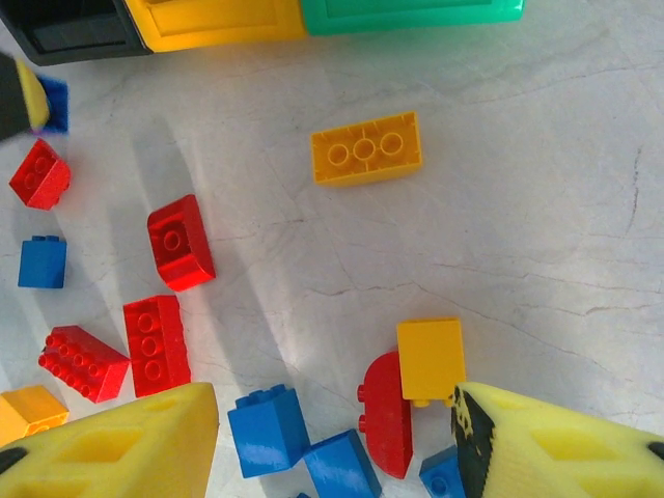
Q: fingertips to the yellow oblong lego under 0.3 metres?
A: Yes
